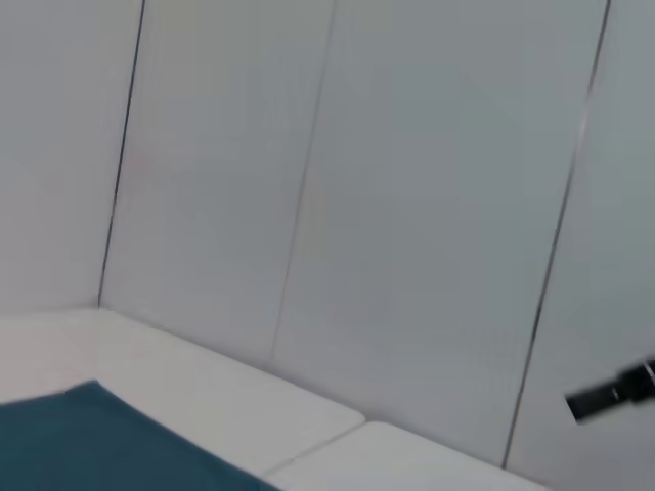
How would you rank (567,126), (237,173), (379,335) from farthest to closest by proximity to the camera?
(237,173)
(379,335)
(567,126)

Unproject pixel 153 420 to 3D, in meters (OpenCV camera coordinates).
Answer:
(-0.194, 0.199, 0.727)

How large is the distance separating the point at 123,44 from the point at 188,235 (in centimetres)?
35.5

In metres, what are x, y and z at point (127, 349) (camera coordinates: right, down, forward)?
(-0.298, 0.154, 0.967)

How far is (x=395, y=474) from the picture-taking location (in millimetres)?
725

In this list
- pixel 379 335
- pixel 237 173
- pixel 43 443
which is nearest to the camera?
pixel 43 443

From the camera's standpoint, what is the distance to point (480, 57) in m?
0.830

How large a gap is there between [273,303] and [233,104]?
0.333 metres

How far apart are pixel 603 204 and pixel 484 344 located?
0.747ft

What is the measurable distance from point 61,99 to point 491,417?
32.15 inches

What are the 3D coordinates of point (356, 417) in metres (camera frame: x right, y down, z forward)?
(0.050, 0.237, 0.878)

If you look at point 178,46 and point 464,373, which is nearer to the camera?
point 464,373

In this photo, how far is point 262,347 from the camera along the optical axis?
100.2 centimetres

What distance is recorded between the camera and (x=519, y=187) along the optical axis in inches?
31.52

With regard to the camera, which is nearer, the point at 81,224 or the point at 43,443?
the point at 43,443

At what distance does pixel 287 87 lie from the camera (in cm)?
97.8

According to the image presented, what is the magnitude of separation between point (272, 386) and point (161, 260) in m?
0.326

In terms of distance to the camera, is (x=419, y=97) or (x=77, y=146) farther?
(x=77, y=146)

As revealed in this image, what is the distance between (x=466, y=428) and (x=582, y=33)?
52.2 centimetres

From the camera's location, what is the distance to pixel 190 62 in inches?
42.01

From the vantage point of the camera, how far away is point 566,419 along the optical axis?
2.526ft

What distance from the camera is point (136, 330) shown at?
3.515 ft

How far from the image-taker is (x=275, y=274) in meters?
0.988
